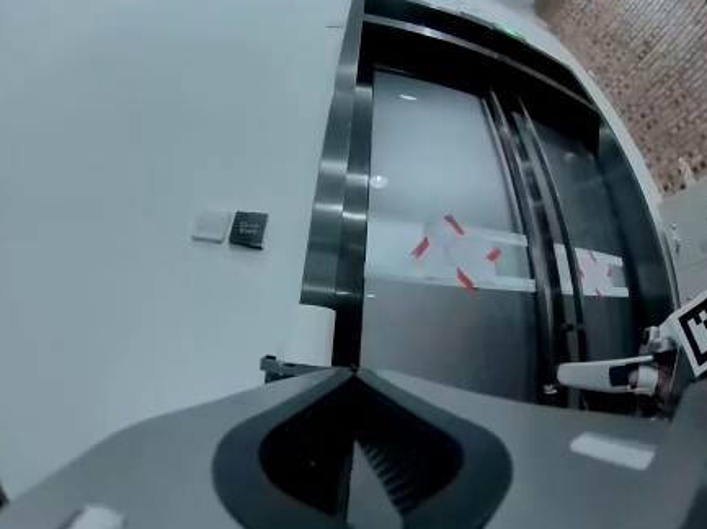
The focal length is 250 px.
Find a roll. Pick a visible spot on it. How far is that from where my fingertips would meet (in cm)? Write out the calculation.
Where the fingertips would meet: at (367, 360), depth: about 11.0 cm
Roll: at (307, 333), depth: about 44.9 cm
Forward = object depth - fingertip depth = 44.9 - 11.0 = 33.9 cm
Right of the fingertips: about -9.0 cm
Down from the fingertips: about 11.2 cm
Distance = sqrt(forward^2 + right^2 + down^2) = sqrt(33.9^2 + (-9.0)^2 + 11.2^2) = 36.8 cm
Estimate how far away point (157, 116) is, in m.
0.67
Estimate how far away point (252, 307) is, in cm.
53.8
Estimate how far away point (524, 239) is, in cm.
93.6
